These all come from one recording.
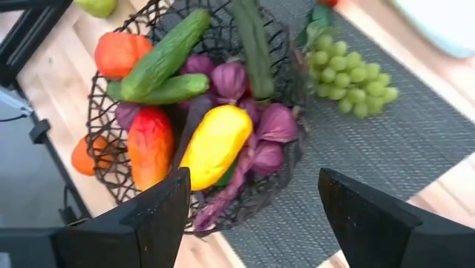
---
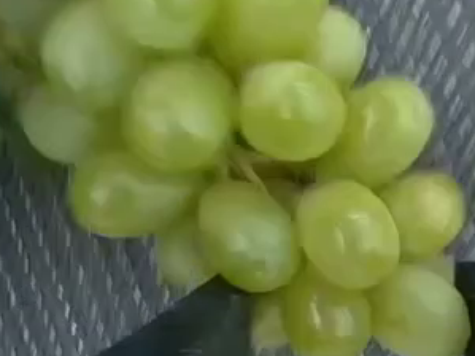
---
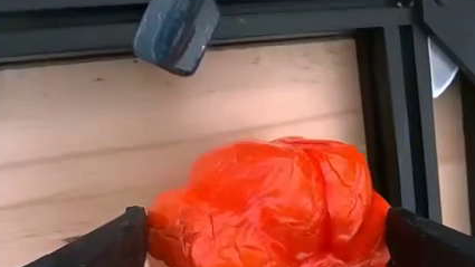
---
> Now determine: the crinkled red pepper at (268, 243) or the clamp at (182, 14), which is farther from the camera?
the clamp
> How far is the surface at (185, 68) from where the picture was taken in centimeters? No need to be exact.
12cm
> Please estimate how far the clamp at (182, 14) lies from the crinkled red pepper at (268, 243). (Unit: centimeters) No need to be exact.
8cm
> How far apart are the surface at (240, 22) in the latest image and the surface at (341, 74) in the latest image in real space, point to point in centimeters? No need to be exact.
6cm
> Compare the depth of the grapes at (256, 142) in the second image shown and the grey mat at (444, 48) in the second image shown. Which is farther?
the grey mat
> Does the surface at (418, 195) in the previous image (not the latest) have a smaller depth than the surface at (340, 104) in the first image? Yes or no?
yes
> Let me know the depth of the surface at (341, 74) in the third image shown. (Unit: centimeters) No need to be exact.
17cm
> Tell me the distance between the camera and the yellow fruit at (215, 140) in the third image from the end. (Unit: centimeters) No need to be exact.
26cm
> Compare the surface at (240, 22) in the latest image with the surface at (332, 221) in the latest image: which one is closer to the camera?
the surface at (332, 221) in the latest image
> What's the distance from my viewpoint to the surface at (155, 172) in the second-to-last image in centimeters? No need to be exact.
9cm
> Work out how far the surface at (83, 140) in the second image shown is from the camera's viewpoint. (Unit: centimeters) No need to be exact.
10cm
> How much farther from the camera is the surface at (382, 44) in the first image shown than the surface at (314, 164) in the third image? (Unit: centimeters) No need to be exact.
22cm
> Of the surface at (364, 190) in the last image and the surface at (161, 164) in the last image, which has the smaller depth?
the surface at (364, 190) in the last image
